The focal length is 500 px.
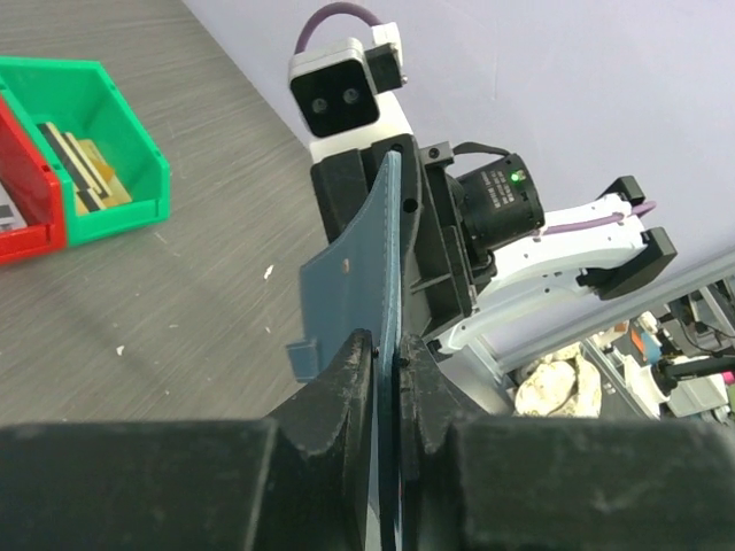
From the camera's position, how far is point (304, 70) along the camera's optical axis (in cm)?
25.5

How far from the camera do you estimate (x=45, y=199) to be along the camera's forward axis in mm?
463

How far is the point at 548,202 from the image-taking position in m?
0.809

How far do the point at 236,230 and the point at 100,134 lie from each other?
194mm

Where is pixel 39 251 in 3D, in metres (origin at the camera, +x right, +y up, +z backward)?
(-0.302, 0.022, -0.469)

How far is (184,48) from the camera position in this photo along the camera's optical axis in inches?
31.51

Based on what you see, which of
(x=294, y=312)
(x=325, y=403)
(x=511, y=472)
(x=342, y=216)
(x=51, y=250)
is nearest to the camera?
(x=511, y=472)

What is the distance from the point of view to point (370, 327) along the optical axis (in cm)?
14.1

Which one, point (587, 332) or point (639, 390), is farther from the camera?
point (639, 390)

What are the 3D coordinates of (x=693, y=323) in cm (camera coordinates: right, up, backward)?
(65.1, -9.5, -95.5)

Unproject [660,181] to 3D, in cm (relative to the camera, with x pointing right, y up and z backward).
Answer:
(44.7, 14.2, -73.2)

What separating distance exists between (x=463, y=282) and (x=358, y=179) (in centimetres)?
7.6

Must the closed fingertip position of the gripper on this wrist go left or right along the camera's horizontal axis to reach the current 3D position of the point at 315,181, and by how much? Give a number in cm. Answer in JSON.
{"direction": "left", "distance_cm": 3.2}

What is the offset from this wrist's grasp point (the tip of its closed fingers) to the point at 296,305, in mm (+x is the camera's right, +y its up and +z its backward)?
(-102, -24, -551)

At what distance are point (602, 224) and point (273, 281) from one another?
42.5cm

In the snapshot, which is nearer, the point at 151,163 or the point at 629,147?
the point at 151,163

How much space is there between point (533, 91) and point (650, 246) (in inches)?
14.87

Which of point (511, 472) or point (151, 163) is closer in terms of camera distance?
point (511, 472)

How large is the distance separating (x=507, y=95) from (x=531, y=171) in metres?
0.126

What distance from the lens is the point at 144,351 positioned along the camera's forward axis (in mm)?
520

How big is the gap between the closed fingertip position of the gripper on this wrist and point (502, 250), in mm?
291

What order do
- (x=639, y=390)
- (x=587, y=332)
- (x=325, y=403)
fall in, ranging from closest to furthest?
(x=325, y=403) < (x=587, y=332) < (x=639, y=390)

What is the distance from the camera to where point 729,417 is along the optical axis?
167.52 inches

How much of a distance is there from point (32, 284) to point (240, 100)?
18.82 inches

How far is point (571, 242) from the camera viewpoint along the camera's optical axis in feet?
1.424

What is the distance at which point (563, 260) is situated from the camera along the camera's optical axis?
0.433 metres

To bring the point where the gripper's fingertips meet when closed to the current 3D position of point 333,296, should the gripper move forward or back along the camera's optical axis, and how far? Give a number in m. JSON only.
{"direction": "forward", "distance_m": 0.026}
